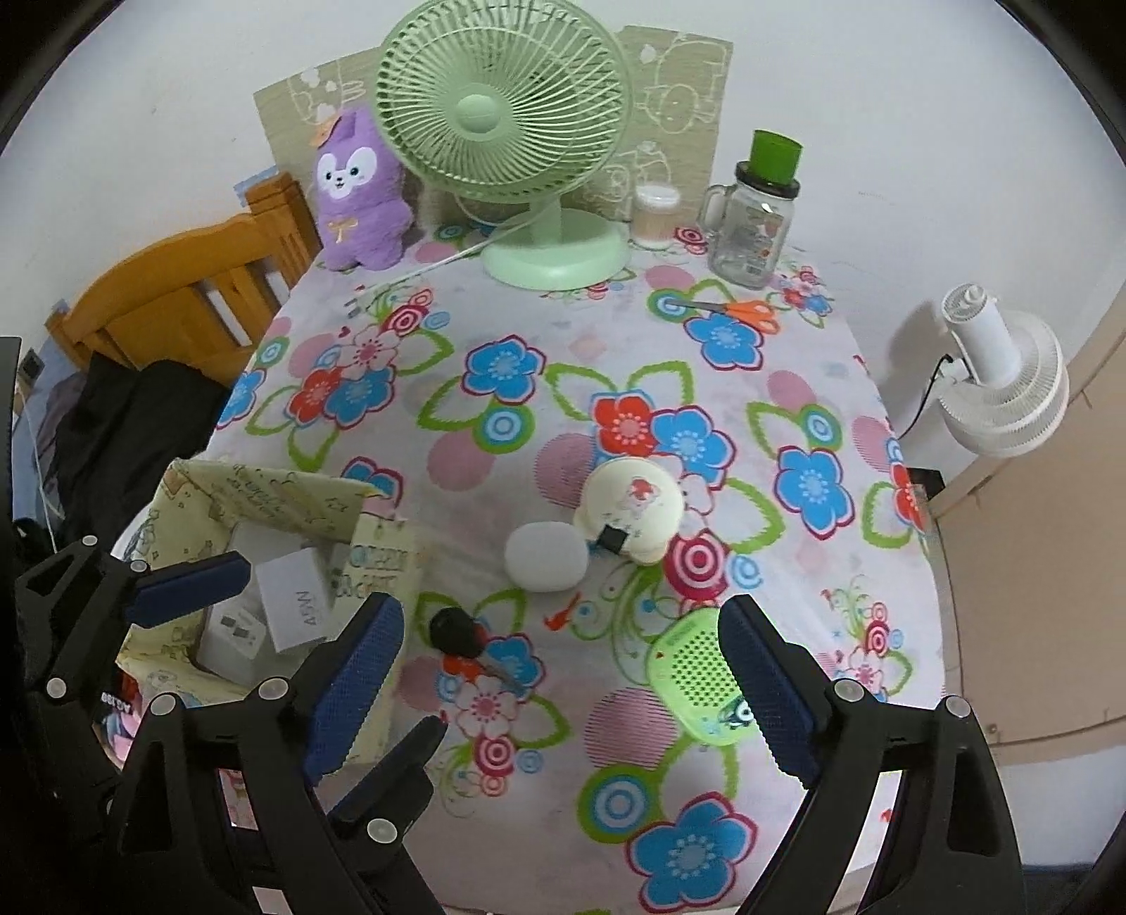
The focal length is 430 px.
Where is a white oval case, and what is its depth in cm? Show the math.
Position in the image: (545, 557)
Opposite edges: (504, 560), (589, 553)
Apparent span = √((589 - 504)² + (560 - 553)²) = 85 px
Real span ≈ 5.6 cm
Depth = focal length × real span / apparent span = 430 × 5.6 / 85 = 28.3 cm
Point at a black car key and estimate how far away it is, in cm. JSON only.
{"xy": [459, 633], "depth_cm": 26.6}
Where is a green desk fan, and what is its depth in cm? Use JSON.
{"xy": [502, 115], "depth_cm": 23.0}
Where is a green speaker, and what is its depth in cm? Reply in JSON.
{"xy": [696, 667], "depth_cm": 25.0}
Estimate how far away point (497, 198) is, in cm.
33.6
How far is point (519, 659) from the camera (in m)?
0.263
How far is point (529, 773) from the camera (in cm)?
22.7
